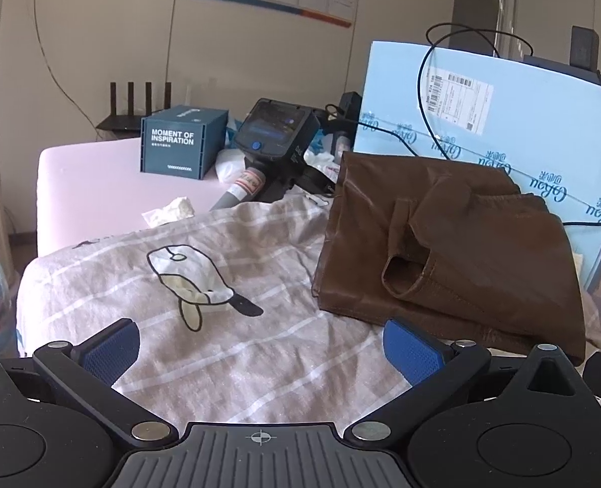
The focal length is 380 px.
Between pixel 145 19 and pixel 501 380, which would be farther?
pixel 145 19

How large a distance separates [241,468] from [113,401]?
33mm

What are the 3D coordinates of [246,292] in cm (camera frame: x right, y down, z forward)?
(-4.4, 4.0, 30.8)

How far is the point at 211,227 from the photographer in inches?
13.40

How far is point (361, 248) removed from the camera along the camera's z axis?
12.72 inches

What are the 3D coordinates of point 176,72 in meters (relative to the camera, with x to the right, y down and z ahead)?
(-0.585, -0.833, 1.612)

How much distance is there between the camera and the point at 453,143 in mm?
496

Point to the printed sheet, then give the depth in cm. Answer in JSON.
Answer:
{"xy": [169, 266], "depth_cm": 28.7}

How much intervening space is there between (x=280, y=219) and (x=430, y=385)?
32.4 cm

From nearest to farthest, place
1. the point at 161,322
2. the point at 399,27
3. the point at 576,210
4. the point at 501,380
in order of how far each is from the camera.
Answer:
the point at 501,380 < the point at 161,322 < the point at 576,210 < the point at 399,27

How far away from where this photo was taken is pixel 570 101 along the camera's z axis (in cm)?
33.4

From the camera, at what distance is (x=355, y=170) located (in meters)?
0.384

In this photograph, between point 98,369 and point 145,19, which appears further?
point 145,19

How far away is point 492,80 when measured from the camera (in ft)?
1.378

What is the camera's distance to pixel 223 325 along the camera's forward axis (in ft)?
0.876

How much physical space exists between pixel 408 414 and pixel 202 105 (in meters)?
1.929

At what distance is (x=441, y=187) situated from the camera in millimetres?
356

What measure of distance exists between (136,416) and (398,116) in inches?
23.14
